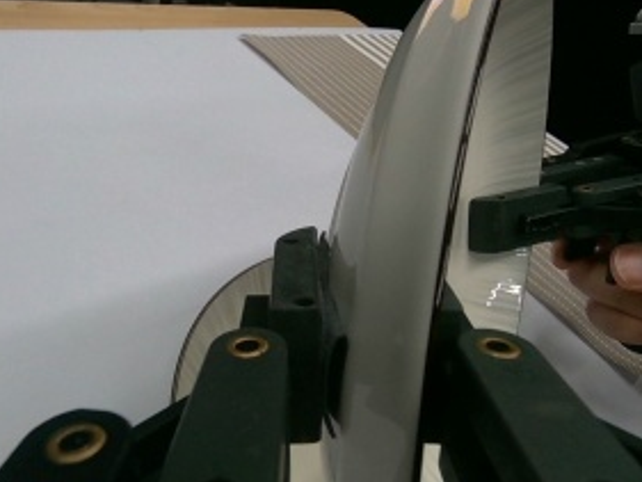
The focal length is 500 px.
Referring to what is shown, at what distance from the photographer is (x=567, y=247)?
9.75 inches

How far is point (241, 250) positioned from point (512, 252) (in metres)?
0.150

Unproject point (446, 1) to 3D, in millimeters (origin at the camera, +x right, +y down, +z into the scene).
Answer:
(19, -36, 76)

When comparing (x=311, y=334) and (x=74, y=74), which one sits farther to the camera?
(x=74, y=74)

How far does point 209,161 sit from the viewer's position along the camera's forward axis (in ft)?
1.123

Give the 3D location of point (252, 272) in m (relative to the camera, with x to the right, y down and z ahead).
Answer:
(-0.030, 0.014, 0.216)

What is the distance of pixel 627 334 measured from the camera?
0.255m

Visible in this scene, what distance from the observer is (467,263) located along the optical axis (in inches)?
8.34

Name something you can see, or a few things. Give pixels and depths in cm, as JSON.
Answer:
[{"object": "held plate", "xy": [416, 256], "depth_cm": 7.3}]

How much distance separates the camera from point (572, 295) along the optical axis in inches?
14.70

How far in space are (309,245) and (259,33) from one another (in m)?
0.476

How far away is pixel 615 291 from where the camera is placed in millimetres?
245

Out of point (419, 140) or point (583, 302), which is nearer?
point (419, 140)

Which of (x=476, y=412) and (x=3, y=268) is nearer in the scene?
(x=476, y=412)

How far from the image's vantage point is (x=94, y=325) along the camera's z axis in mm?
223

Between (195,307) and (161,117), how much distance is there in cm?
17.4

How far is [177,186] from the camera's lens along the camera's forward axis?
312 millimetres

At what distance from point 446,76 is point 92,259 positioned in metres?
0.225
